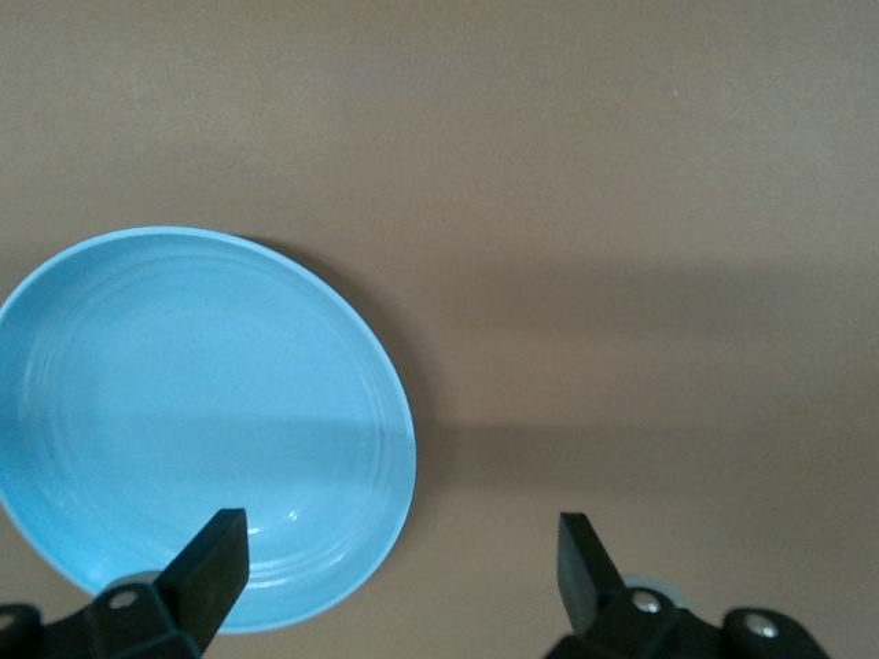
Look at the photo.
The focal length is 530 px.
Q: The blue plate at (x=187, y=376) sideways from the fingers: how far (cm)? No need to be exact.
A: 11 centimetres left
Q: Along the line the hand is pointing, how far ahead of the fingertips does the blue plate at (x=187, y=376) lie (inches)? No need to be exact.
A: 4 inches
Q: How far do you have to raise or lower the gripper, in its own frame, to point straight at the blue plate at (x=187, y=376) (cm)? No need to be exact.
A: 3 centimetres up
